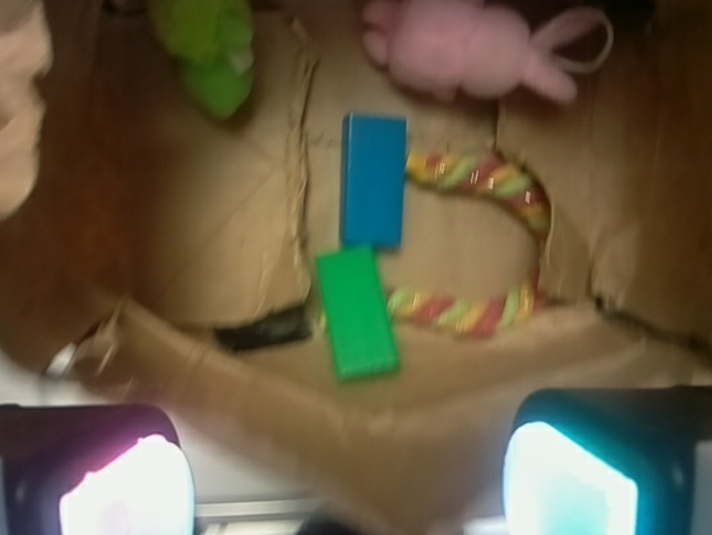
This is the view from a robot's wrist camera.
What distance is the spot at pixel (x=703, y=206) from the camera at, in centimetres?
approx. 18.2 centimetres
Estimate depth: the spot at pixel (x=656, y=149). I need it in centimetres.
approx. 21.1 centimetres
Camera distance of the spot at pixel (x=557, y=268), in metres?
approx. 0.220 metres
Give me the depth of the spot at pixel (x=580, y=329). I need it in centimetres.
approx. 22.3 centimetres
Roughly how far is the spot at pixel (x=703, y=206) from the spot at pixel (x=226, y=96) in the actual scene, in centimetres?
approx. 21.3 centimetres
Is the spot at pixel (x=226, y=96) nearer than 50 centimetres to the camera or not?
yes
